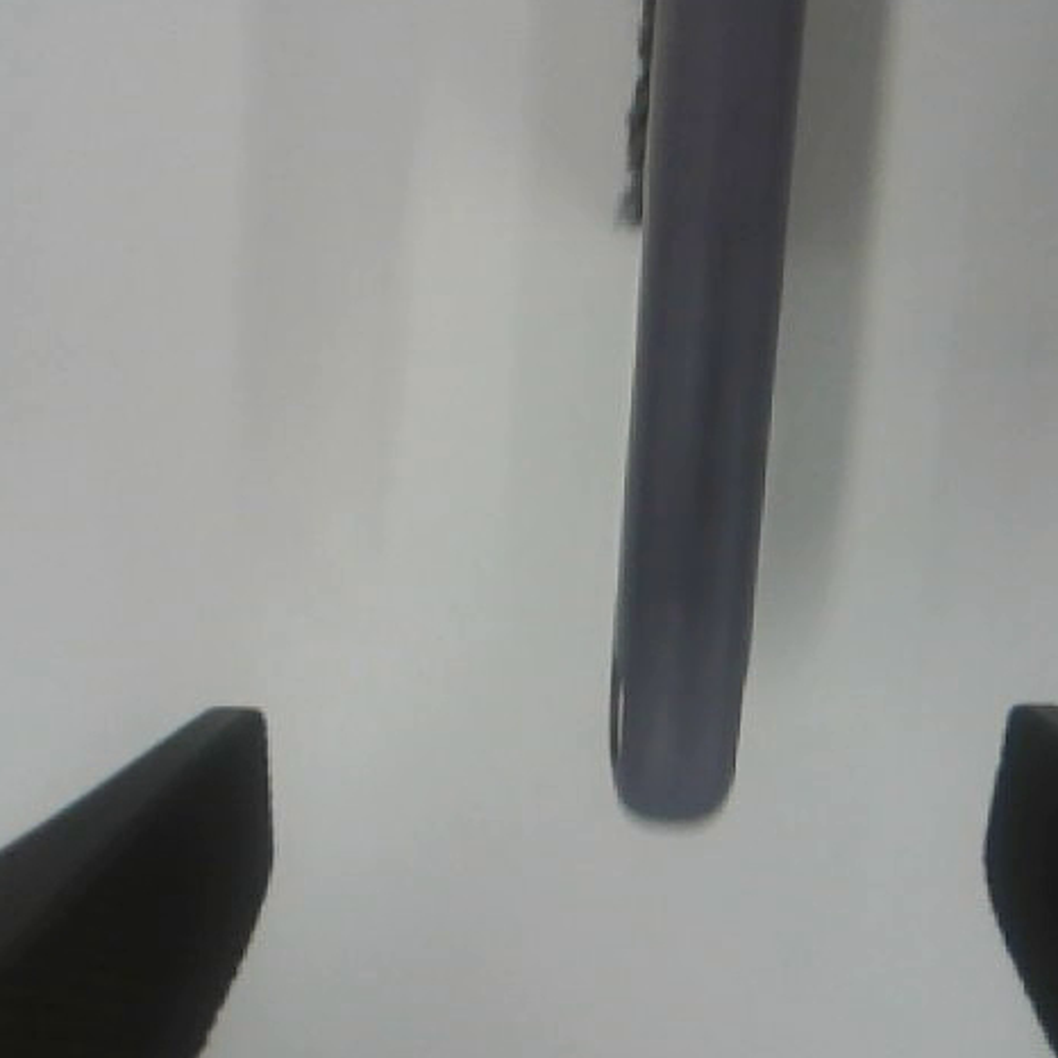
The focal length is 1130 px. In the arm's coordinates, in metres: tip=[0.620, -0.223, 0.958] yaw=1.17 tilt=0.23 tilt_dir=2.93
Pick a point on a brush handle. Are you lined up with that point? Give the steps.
Brush handle: pixel (700, 441)
Where the gripper would land: (643, 586)
Error right in the picture ≈ 0.011 m
Error up in the picture ≈ 0.028 m
Picture right, in the arm's axes = (cos(yaw), sin(yaw)) = (cos(1.17), sin(1.17)) = (0.390, 0.921)
Picture up, in the arm's axes = (-sin(yaw), cos(yaw)) = (-0.921, 0.390)
Move = error right × picture right + error up × picture up = 0.011 × (0.390, 0.921) + 0.028 × (-0.921, 0.390) = (-0.021, 0.021) m
New position = tip + move = (0.620, -0.223) + (-0.021, 0.021) = (0.599, -0.202) m
Length of the move = √((-0.021)² + 0.021²) = 0.030 m
Lined up (within 0.02 m)? 0.030 ≥ 0.02, so no
